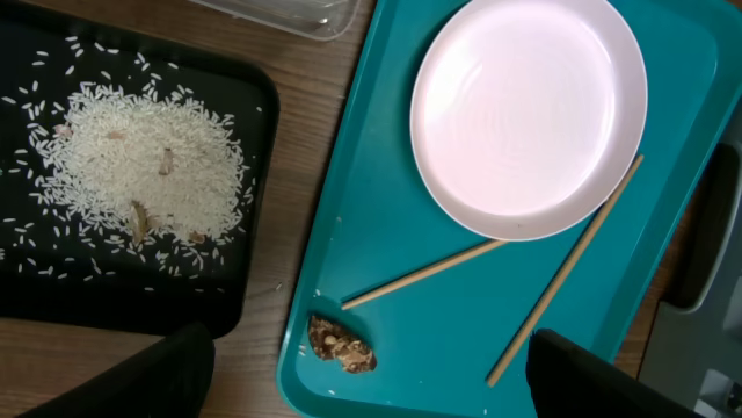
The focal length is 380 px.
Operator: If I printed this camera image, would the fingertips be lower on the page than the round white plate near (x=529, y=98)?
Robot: yes
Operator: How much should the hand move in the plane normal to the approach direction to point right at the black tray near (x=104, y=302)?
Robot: left by 197 millimetres / down by 110 millimetres
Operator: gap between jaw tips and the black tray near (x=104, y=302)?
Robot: 269 millimetres
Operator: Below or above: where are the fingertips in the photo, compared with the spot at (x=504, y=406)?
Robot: above
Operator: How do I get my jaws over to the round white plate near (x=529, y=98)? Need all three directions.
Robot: right by 121 millimetres / up by 22 millimetres / forward by 226 millimetres
